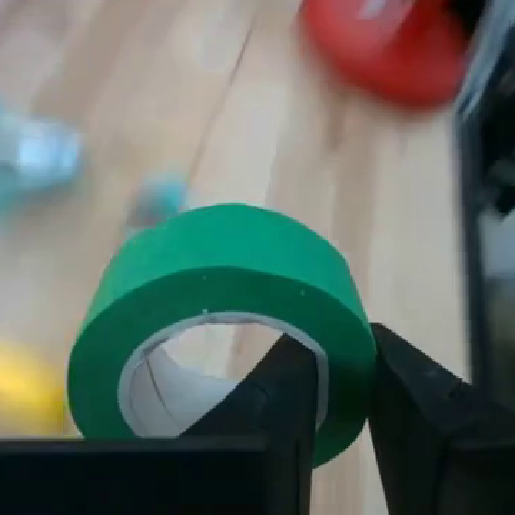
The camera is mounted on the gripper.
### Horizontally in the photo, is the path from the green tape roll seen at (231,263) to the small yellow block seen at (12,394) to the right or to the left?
left

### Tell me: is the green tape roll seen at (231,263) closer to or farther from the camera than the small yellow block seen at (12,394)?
closer

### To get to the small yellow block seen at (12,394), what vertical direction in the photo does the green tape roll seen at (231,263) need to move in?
down

